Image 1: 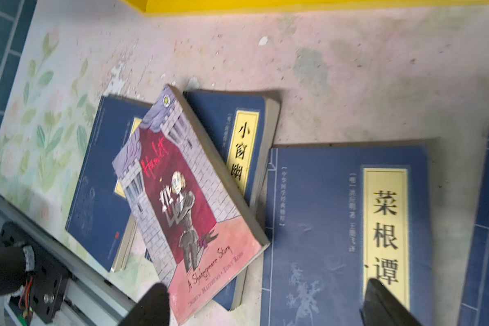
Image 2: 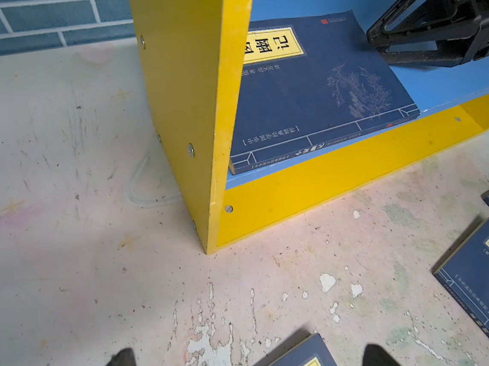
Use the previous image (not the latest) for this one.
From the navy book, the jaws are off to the right as seen in the photo.
